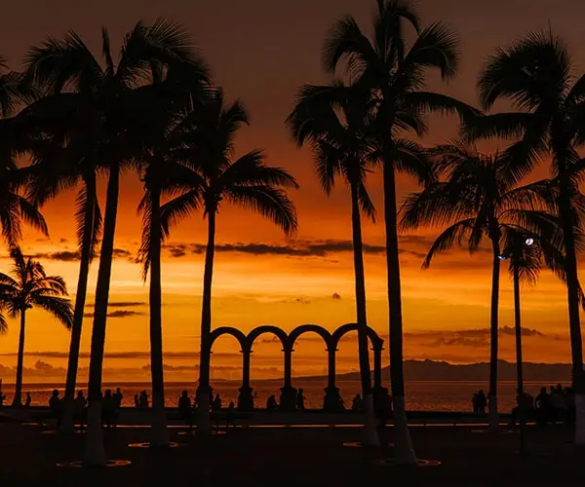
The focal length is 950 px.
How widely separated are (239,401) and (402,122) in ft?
74.9

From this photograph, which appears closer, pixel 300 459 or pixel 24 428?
pixel 300 459

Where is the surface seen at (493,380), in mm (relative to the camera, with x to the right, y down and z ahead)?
(7323, 4982, 34531)

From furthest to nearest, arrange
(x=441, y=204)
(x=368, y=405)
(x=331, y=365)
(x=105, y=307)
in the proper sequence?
(x=331, y=365) → (x=441, y=204) → (x=368, y=405) → (x=105, y=307)

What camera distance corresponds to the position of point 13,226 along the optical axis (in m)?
31.5

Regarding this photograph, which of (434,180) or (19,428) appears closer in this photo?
(434,180)

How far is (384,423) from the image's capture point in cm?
3491

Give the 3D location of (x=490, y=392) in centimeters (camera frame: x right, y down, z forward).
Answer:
(716, 536, 3425)

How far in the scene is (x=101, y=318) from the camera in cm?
2255

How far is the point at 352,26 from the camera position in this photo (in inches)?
980

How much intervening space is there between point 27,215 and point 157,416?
1083cm

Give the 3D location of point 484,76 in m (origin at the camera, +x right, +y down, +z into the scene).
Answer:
(5.83, -5.09, 28.91)

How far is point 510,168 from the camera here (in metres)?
28.7

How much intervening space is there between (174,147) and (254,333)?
17.9m

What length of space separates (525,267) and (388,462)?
18.3 meters

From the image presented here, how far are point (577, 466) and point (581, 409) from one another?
622 cm

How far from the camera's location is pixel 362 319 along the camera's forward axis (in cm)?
2855

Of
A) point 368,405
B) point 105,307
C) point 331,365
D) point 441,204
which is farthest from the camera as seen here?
point 331,365

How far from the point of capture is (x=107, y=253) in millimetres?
23062

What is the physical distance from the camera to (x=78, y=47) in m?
23.2

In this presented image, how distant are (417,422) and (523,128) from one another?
15869 mm

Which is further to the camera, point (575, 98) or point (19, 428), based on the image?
point (19, 428)

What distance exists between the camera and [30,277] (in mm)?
58344
